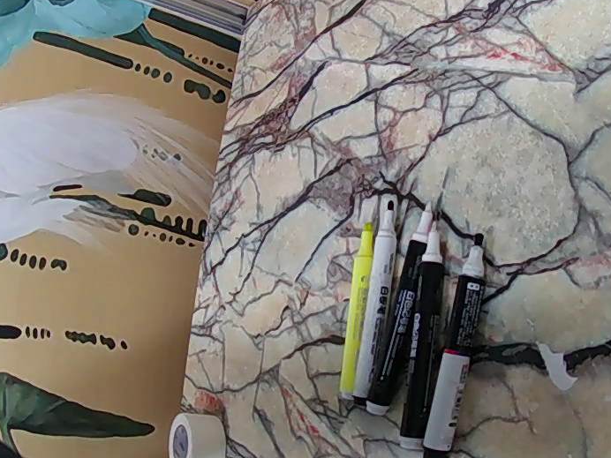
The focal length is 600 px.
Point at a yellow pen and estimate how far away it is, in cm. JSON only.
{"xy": [360, 275], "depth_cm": 40.6}
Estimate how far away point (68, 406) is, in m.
0.668
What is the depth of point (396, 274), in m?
0.395
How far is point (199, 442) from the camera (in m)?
0.542
